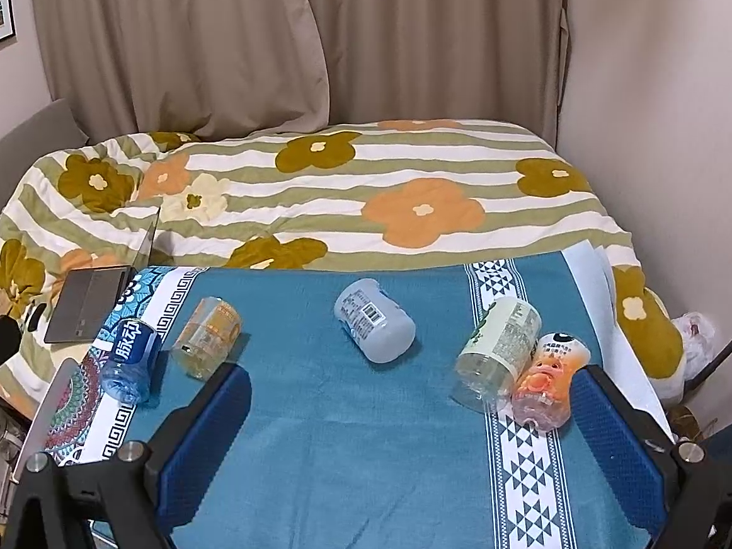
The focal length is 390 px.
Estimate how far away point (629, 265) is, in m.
0.67
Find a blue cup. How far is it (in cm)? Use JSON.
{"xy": [130, 359], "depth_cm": 33.9}
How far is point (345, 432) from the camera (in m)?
0.35
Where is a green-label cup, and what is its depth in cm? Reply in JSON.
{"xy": [497, 353], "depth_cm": 34.1}
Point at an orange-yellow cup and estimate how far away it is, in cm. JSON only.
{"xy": [206, 335], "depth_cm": 37.2}
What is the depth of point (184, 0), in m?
1.08
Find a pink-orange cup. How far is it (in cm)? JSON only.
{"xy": [545, 381], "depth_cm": 31.8}
